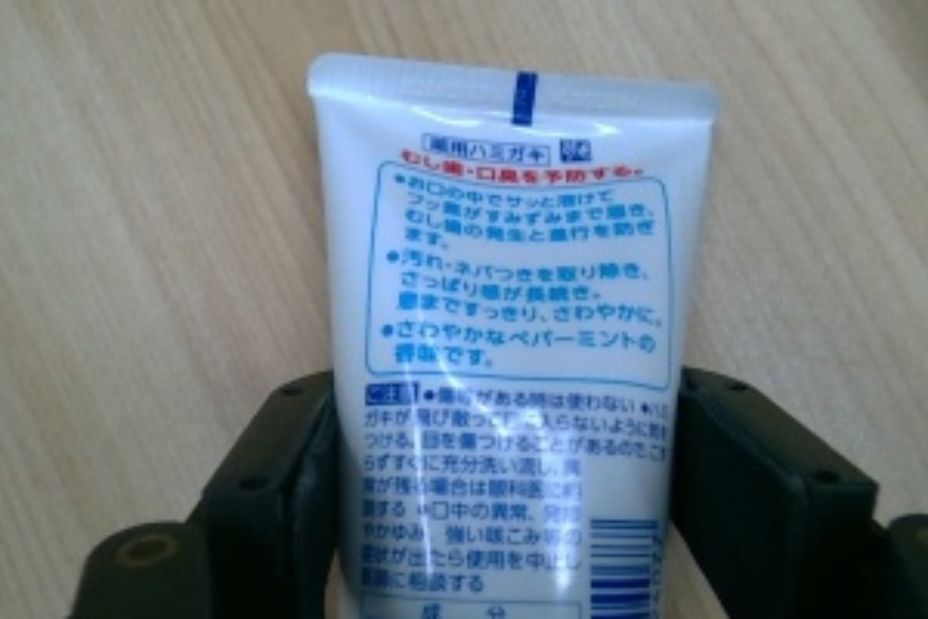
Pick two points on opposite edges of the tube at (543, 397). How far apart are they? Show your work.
True size ≈ 4.2 cm
Opposite edges: (335, 397), (675, 397)
Size in the image = 675 - 335 = 340 px
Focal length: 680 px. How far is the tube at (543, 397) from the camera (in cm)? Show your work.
Depth = focal length × true size / size in the image = 680 × 4.2 / 340 = 8.4 cm
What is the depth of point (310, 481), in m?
0.072
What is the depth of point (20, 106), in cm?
11.0
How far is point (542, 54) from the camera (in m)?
0.111
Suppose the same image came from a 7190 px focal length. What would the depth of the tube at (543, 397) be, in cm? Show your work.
Depth = focal length × true size / size in the image = 7190 × 4.2 / 340 = 88.8 cm
